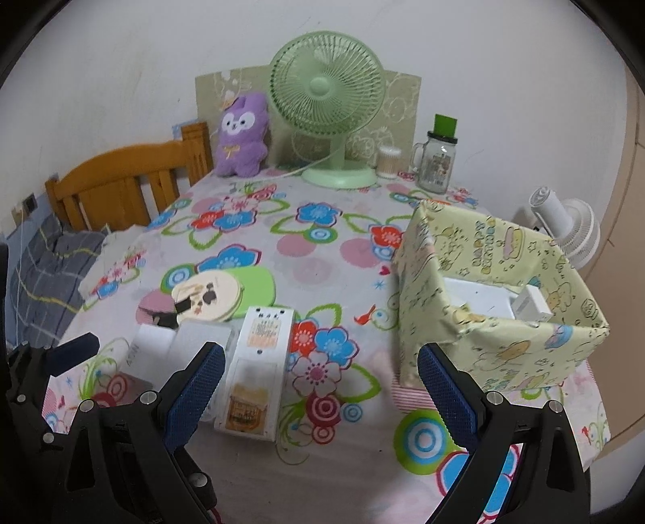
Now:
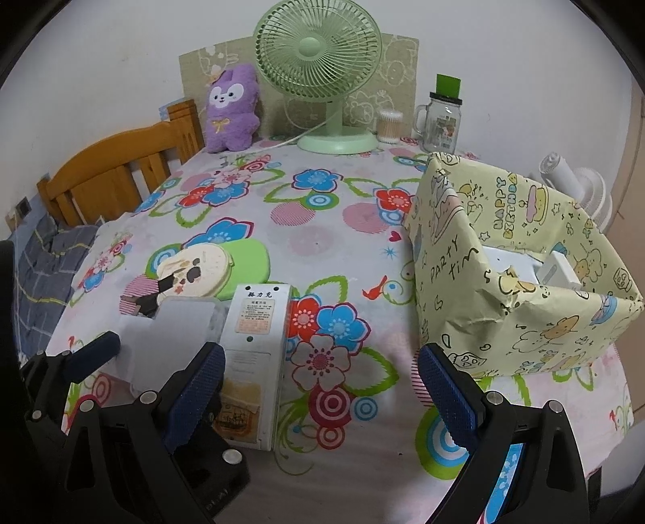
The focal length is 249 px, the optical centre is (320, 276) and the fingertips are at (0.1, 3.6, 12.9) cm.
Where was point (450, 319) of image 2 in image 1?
[419, 342]
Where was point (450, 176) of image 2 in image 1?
[434, 221]
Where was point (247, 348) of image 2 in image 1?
[257, 359]
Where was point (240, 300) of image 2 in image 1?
[251, 320]
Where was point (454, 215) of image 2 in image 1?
[428, 261]
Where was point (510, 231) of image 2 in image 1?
[488, 267]
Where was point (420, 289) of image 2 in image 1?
[402, 317]
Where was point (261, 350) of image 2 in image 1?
[269, 361]
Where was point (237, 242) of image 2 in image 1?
[246, 268]
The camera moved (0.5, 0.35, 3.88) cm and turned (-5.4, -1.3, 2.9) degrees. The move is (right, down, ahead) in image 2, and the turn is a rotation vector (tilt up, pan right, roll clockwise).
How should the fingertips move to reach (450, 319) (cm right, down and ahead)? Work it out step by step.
Match in image 1: (419, 342)
Lens distortion: too large to triangulate
Depth ≈ 11.0 cm
Right of the camera ≈ 6.4 cm
Down from the camera ≈ 2.2 cm
Offset = (right, down, depth) − fingertips = (6.4, 2.2, 11.0) − (0.1, 3.6, 12.9) = (6.3, -1.4, -1.9) cm
Is that point where the fingertips would close? no
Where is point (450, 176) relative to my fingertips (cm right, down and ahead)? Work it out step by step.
Match in image 1: (434, 221)
Lens distortion: too large to triangulate
Depth ≈ 18.3 cm
Right of the camera ≈ 11.4 cm
Down from the camera ≈ -8.7 cm
Offset = (right, down, depth) − fingertips = (11.4, -8.7, 18.3) − (0.1, 3.6, 12.9) = (11.3, -12.3, 5.4) cm
Is that point where the fingertips would close? no
